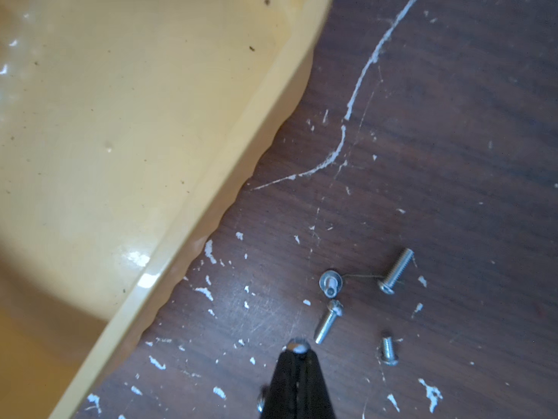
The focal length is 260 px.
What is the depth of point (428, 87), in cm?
12.0
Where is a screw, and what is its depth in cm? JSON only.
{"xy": [387, 283], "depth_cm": 12.7}
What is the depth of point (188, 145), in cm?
13.4
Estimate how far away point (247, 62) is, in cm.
12.6
